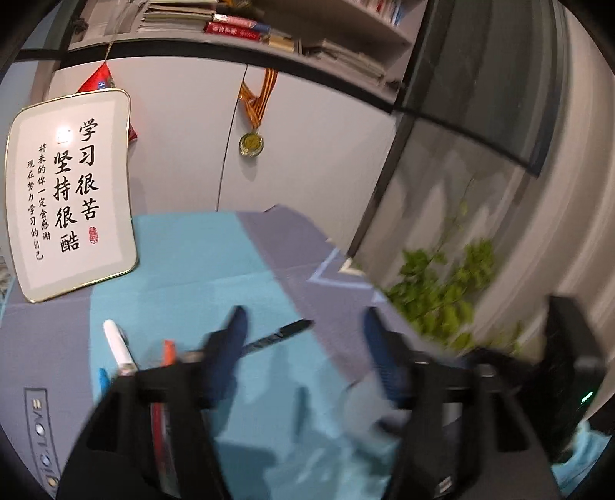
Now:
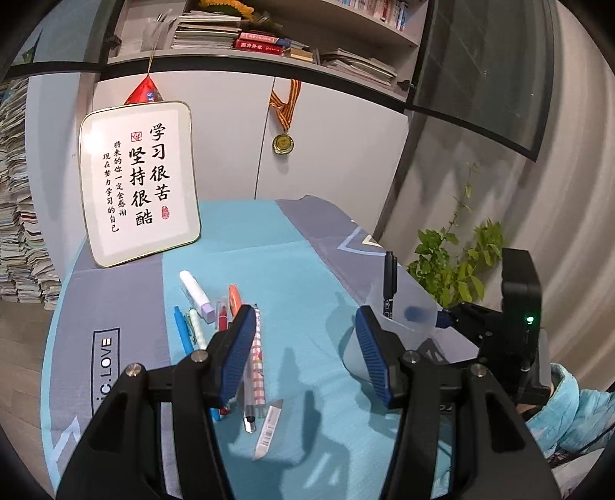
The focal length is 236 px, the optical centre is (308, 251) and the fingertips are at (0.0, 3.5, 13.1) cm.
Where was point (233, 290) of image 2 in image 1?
[169, 348]
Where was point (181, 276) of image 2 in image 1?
[104, 328]
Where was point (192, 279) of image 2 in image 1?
[118, 334]
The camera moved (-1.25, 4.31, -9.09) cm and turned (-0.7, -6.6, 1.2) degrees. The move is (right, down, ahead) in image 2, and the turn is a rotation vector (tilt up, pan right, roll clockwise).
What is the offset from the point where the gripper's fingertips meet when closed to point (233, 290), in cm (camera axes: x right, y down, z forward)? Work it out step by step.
In image 1: (169, 348)
Lens distortion: too large to triangulate
Depth ~ 28.3 cm
Right of the camera ~ -9.4 cm
Down from the camera ~ 4.9 cm
From the fingertips = (right, down, depth) - fingertips = (-9.4, 4.9, 28.3) - (0.0, 3.5, 13.1) = (-9.4, 1.4, 15.2) cm
Between the fingers? no
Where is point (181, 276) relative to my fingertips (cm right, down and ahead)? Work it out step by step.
In image 1: (104, 328)
Lens distortion: too large to triangulate
Depth ~ 26.1 cm
Right of the camera ~ -15.8 cm
Down from the camera ~ 3.1 cm
From the fingertips = (right, down, depth) - fingertips = (-15.8, 3.1, 26.1) - (0.0, 3.5, 13.1) = (-15.8, -0.4, 13.0) cm
Between the fingers? no
